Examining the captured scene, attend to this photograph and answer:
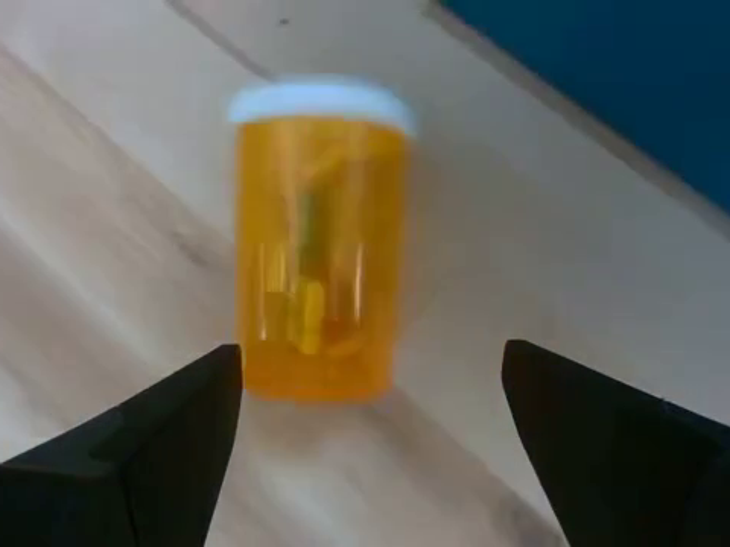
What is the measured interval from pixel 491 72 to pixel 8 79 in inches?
6.20

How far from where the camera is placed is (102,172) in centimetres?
15.2

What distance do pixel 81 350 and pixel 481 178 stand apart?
0.134 m

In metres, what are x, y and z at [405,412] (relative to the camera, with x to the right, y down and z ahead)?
(0.011, 0.040, 0.141)

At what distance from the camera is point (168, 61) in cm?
15.3

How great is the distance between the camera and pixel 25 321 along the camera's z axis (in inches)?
5.93

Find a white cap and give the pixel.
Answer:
(323, 104)

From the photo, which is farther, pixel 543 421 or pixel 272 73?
pixel 272 73

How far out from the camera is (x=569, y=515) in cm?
8.5

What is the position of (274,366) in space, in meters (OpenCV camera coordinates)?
(-0.022, 0.023, 0.120)

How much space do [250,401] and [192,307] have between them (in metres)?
0.034

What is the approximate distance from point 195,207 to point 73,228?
4.2 centimetres

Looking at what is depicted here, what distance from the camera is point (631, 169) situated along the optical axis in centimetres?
14.1

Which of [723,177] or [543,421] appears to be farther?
[723,177]

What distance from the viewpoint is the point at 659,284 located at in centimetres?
13.9

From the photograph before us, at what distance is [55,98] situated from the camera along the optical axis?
15.5cm

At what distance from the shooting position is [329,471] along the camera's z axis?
142mm

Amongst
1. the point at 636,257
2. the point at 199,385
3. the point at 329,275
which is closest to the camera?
the point at 199,385
